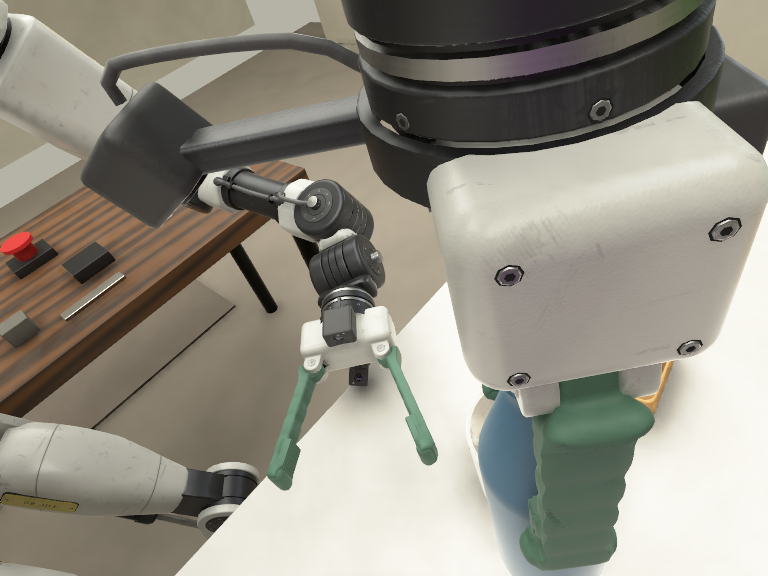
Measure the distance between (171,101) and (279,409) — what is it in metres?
1.549

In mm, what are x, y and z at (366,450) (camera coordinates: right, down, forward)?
(-20, 187, 576)

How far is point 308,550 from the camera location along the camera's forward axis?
1.686ft

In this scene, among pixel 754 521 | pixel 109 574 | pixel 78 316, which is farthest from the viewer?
pixel 109 574

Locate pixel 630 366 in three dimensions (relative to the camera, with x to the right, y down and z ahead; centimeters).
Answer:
(4.5, 1.4, 9.2)

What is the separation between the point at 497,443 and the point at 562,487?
6.7 cm

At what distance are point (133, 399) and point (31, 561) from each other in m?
0.530

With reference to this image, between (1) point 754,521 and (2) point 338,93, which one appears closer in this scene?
(1) point 754,521

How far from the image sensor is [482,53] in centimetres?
7.3

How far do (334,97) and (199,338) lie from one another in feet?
6.307

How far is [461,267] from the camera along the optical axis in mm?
75

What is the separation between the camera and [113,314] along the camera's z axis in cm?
91.2

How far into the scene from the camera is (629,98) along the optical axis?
7.6cm

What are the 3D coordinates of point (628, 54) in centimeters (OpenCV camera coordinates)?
(3.6, -3.4, 7.3)

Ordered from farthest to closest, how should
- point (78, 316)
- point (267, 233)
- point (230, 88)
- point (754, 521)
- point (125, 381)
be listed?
1. point (230, 88)
2. point (267, 233)
3. point (125, 381)
4. point (78, 316)
5. point (754, 521)

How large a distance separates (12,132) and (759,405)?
4.707 metres

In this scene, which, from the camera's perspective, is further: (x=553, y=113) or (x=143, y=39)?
(x=143, y=39)

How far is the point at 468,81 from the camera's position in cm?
7.7

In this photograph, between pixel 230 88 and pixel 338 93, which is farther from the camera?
pixel 230 88

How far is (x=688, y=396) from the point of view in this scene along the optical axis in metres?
0.528

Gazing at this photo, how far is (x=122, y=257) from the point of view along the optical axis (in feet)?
3.420

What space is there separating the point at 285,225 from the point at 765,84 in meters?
0.609

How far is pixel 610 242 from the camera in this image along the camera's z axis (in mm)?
70
